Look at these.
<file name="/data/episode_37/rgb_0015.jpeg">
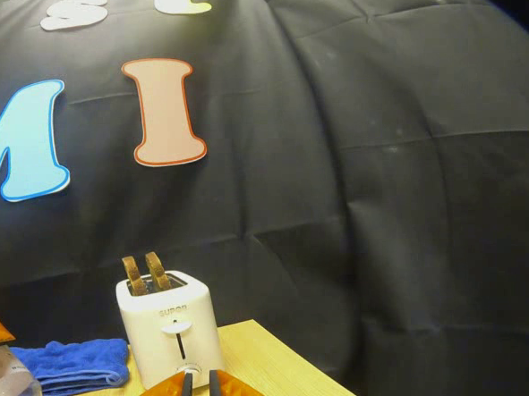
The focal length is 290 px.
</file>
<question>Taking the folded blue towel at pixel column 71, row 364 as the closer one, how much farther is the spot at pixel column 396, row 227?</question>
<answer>0.176 m</answer>
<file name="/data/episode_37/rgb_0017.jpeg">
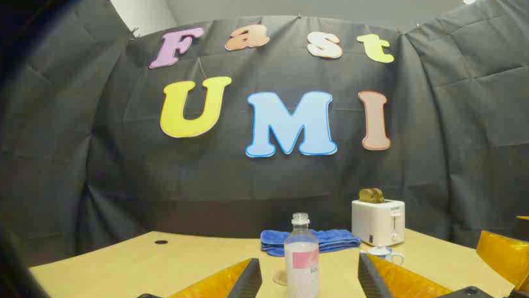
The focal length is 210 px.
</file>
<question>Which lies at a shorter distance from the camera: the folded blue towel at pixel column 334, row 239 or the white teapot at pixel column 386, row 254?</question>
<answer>The white teapot</answer>
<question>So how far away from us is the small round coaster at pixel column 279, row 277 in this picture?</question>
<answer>0.417 m</answer>
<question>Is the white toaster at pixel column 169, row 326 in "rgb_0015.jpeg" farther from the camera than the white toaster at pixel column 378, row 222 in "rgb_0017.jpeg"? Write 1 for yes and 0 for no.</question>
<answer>0</answer>
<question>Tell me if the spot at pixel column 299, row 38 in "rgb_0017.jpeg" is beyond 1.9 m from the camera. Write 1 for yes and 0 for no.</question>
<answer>0</answer>
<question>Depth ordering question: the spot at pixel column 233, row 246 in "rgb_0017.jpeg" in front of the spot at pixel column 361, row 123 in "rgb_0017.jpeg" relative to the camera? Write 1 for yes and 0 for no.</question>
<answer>1</answer>
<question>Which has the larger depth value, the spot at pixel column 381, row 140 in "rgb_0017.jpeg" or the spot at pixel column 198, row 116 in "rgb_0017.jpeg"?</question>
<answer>The spot at pixel column 198, row 116 in "rgb_0017.jpeg"</answer>
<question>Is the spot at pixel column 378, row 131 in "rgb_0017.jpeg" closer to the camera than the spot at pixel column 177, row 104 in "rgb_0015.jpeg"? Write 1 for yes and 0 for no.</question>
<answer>0</answer>
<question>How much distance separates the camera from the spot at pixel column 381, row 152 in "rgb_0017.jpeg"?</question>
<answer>0.799 m</answer>
